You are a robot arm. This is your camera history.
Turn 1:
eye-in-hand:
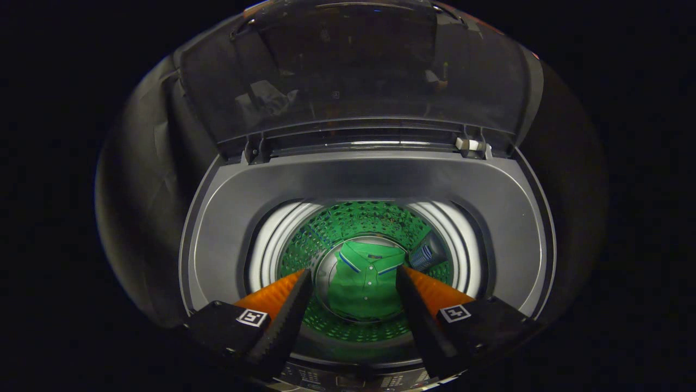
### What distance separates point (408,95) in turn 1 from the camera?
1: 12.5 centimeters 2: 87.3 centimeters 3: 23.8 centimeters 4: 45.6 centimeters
1

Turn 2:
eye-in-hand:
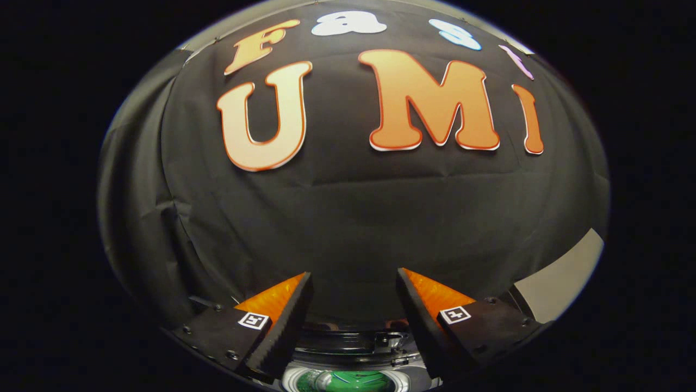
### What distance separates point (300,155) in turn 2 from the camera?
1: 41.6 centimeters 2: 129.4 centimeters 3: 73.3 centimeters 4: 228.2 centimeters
1

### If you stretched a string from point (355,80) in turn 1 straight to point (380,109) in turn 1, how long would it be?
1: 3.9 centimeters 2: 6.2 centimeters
1

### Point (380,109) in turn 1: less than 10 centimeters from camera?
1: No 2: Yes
1

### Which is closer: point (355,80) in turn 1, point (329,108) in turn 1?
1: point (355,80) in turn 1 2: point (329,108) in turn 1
1

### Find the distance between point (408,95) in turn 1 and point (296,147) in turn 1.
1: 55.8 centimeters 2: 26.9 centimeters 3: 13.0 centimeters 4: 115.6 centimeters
3

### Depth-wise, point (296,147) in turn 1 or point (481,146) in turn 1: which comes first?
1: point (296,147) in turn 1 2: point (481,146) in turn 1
2

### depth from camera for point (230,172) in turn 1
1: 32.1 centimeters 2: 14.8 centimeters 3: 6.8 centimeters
2

